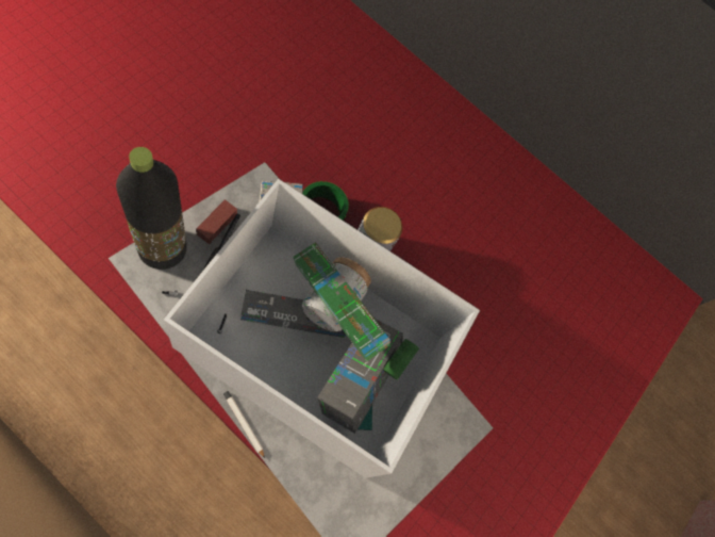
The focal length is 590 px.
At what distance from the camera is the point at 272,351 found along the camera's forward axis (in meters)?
1.041

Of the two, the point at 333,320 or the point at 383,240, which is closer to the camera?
the point at 333,320

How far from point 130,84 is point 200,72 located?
14.5cm

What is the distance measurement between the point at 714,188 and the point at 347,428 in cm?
79.9

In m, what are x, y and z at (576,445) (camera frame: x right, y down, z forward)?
(0.406, 0.330, 1.101)

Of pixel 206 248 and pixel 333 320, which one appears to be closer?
pixel 333 320

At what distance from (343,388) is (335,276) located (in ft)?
0.593

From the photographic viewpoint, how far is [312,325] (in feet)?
3.378

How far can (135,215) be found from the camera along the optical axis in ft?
2.825

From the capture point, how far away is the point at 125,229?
1069mm

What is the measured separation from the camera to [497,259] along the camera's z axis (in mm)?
1213

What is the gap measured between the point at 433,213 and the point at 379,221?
0.660 feet

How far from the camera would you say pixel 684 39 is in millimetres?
955

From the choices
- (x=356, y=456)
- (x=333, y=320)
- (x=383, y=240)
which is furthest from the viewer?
(x=383, y=240)

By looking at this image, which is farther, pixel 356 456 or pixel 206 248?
pixel 206 248

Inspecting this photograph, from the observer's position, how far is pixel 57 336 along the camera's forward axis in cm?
174.2

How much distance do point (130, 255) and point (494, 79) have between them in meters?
0.829

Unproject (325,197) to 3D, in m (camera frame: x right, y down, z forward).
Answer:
(-0.066, -0.143, 1.178)

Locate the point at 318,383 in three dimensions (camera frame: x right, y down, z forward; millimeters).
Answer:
(-69, 203, 1037)

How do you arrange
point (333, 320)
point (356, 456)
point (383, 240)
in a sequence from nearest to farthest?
point (356, 456), point (333, 320), point (383, 240)

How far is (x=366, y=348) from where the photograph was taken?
0.894 m

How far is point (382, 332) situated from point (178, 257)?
0.404 m

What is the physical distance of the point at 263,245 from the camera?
1111mm
